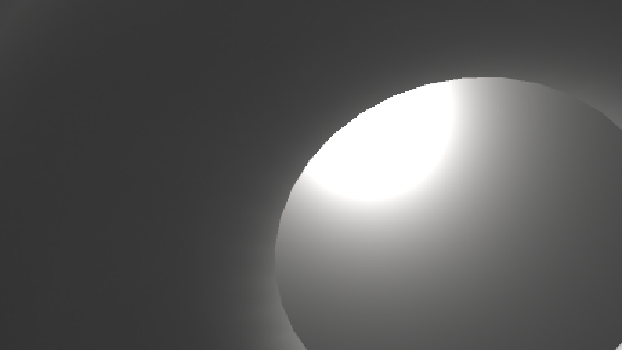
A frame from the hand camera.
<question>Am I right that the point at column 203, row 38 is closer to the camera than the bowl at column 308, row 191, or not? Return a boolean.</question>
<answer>true</answer>
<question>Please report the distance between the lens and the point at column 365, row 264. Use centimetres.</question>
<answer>It's 16.2 centimetres away.</answer>
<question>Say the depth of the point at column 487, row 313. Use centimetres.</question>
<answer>The depth is 16.7 centimetres.</answer>
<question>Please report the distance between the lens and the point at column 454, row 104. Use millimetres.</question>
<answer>150 millimetres or so.</answer>
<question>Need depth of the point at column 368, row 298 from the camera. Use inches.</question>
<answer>Roughly 6.5 inches.</answer>
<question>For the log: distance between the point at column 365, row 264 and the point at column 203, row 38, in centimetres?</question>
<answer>Roughly 5.5 centimetres in a straight line.</answer>
